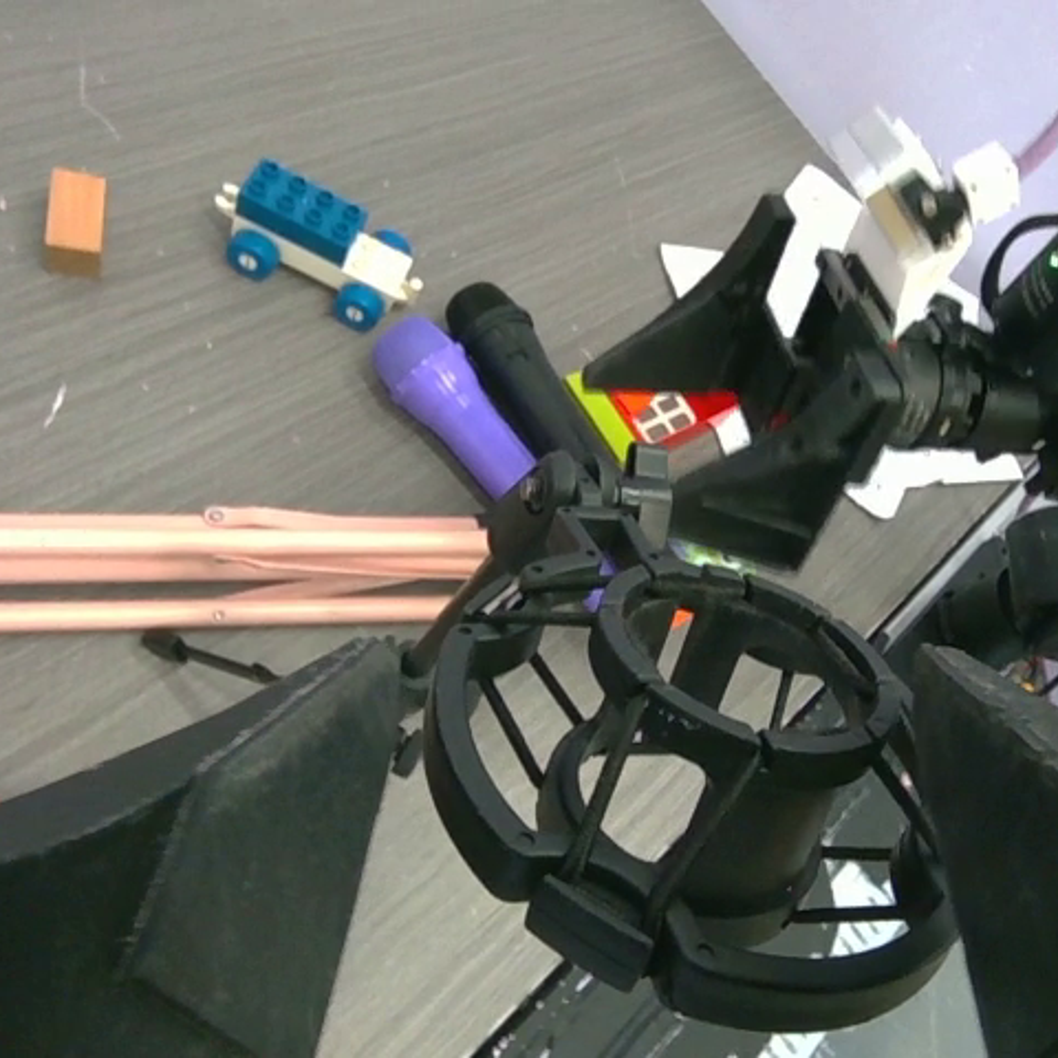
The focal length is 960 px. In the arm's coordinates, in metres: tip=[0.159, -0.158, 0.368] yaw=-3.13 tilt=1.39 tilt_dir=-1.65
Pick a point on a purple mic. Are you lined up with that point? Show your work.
Purple mic: pixel (424, 369)
Going straight down, the gripper lands at: (303, 905)
Offset right in the image ≈ 0.010 m
Offset up in the image ≈ 0.277 m
Image right, in the arm's axes = (cos(yaw), sin(yaw)) = (cos(-3.13), sin(-3.13)) = (-1.000, -0.012)
Image up, in the arm's axes = (-sin(yaw), cos(yaw)) = (0.012, -1.000)
Move = offset right × image right + offset up × image up = 0.010 × (-1.000, -0.012) + 0.277 × (0.012, -1.000) = (-0.007, -0.277) m
New position = tip + move = (0.159, -0.158) + (-0.007, -0.277) = (0.152, -0.435) m
Distance to move = √((-0.007)² + (-0.277)²) = 0.277 m
Lined up (within 0.02 m)? 0.277 ≥ 0.02, so no
